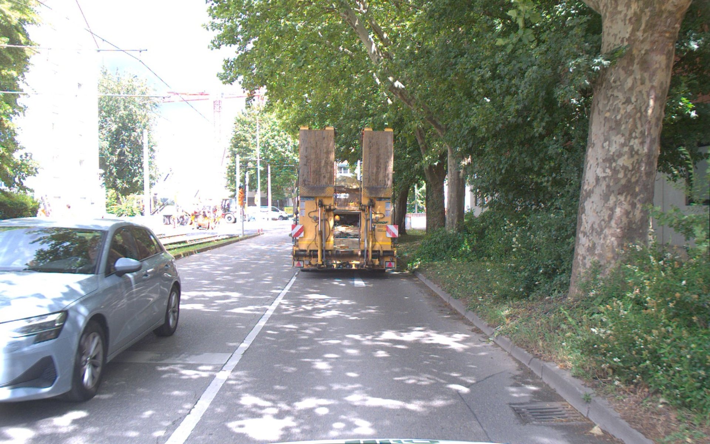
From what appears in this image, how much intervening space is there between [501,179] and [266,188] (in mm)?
68920

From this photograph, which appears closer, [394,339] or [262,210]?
[394,339]

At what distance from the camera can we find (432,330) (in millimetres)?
7969

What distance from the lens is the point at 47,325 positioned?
465 centimetres

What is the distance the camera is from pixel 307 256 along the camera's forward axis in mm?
14071

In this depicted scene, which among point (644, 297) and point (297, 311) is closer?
point (644, 297)

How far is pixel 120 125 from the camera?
73814mm

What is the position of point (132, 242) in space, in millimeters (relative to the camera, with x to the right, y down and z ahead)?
(-2442, 241, 6390)

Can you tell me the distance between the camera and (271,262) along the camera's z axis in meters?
18.7

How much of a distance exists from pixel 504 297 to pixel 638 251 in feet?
11.5

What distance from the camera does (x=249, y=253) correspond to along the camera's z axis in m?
22.9

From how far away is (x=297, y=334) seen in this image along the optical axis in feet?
25.4

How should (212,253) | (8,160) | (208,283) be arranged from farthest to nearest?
(8,160) → (212,253) → (208,283)

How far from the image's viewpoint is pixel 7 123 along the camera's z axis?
24.9 m

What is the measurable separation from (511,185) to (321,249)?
5.34 m

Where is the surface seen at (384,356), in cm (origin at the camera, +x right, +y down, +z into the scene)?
(26, 146, 665)

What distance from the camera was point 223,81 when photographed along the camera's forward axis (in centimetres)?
2524

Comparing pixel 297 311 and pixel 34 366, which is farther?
pixel 297 311

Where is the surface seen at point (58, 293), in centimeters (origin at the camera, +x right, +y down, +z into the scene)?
(-249, 59, 493)

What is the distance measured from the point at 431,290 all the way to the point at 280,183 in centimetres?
6538

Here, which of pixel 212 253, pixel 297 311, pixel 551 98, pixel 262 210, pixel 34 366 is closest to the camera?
pixel 34 366

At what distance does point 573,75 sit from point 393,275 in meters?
8.48

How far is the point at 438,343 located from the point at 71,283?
13.5 ft
